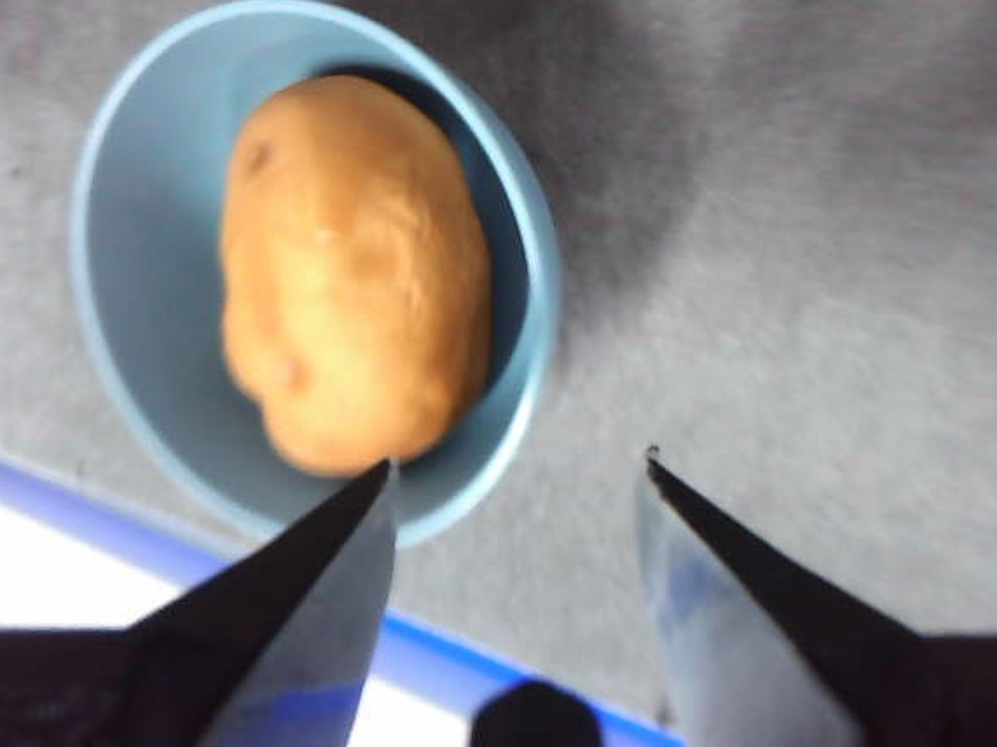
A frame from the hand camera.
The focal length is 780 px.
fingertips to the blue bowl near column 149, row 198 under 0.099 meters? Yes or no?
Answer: no
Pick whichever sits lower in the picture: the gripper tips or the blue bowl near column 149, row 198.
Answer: the gripper tips
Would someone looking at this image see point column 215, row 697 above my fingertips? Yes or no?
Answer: no
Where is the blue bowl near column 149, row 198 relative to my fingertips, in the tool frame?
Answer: left by 0.093 meters; up by 0.031 meters; forward by 0.079 meters
